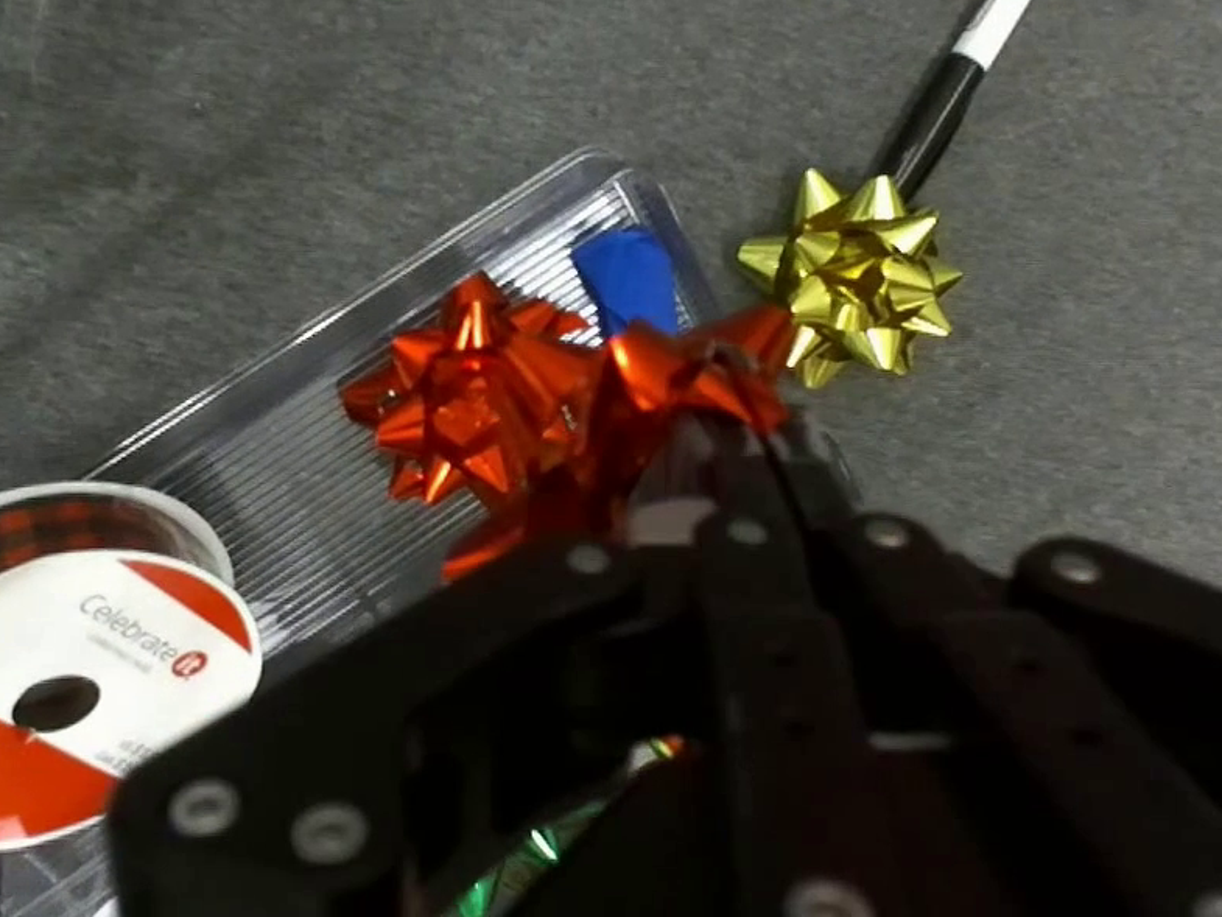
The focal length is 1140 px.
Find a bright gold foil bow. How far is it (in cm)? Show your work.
Location: (853, 273)
Opposite edges: (807, 172), (900, 373)
Size in the image = sqrt((900 - 807)**2 + (373 - 172)**2) = 221 px
Real size ~ 6.9 cm
Distance = focal length * real size / size in the image = 1140 * 6.9 / 221 = 35.6 cm
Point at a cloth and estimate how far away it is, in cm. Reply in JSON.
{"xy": [335, 0], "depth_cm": 30.1}
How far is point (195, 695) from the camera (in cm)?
29.2
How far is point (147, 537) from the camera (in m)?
0.273
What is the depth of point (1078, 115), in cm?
38.4
